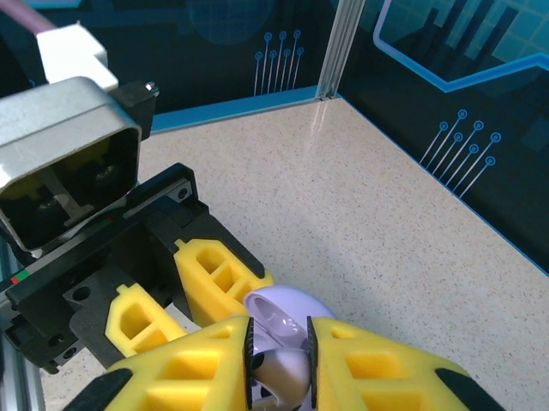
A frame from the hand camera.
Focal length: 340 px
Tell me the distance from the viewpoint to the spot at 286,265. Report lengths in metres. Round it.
0.49 metres
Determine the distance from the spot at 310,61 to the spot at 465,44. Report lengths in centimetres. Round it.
35 centimetres
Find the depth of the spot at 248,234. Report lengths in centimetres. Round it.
52 centimetres
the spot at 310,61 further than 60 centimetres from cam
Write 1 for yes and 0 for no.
1
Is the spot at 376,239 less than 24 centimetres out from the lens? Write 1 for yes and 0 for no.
0
